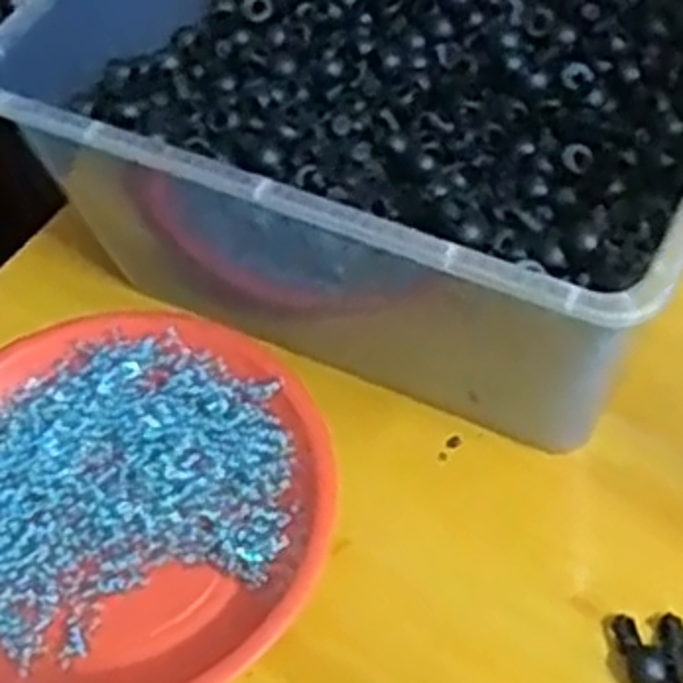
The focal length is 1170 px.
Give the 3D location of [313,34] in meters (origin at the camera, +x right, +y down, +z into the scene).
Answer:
(-0.014, -0.158, 0.608)

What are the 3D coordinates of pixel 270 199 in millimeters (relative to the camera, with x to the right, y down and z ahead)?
(-26, -52, 437)

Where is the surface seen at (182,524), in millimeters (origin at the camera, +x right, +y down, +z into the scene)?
(-69, 79, 504)

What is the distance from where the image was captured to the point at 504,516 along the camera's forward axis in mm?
502

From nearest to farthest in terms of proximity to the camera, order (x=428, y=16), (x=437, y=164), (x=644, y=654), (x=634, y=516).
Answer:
1. (x=644, y=654)
2. (x=634, y=516)
3. (x=437, y=164)
4. (x=428, y=16)

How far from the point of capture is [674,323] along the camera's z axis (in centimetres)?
54.3

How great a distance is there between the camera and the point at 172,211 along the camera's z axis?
0.51 meters

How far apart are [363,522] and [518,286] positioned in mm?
155

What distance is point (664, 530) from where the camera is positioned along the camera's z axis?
1.620 feet

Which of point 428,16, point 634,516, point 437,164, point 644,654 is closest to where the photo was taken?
point 644,654

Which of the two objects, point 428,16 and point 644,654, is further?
point 428,16

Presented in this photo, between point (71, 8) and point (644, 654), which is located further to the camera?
point (71, 8)

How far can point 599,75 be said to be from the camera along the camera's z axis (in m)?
0.57

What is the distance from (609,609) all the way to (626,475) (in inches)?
2.60

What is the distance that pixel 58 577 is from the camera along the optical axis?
0.50 meters

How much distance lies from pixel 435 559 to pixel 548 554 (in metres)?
0.05

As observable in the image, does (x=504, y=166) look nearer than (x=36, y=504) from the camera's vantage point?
No

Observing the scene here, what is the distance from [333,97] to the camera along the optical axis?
1.921 feet

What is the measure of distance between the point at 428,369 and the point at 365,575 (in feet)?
0.34

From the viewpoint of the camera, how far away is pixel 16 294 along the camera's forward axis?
61.4 centimetres

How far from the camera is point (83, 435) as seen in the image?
20.72 inches

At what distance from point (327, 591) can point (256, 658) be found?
4.4 cm

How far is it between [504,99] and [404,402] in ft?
0.53
